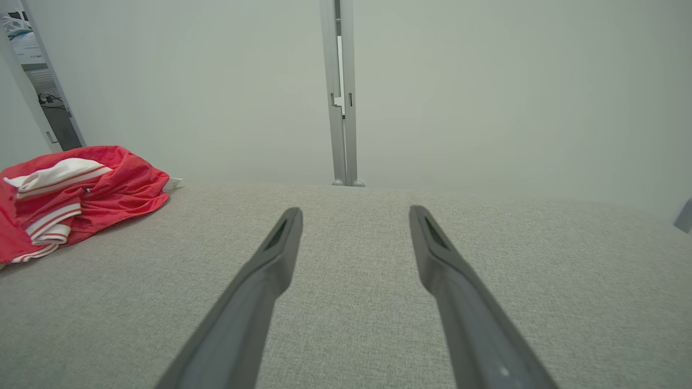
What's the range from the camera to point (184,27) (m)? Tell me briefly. The z-distance from the camera to point (184,27) is 0.739 metres.
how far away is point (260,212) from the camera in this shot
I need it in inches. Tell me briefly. Seen from the camera, point (260,212) lies at a depth of 16.5 inches.
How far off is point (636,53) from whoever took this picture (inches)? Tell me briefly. Measured from the camera, point (636,53) is 22.0 inches away.
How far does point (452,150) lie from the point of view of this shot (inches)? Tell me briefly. The camera is separated from point (452,150) by 29.2 inches.
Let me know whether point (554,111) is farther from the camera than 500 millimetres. Yes.
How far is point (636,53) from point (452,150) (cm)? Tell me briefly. The distance separating point (636,53) and point (452,150) is roughly 44.7 centimetres.
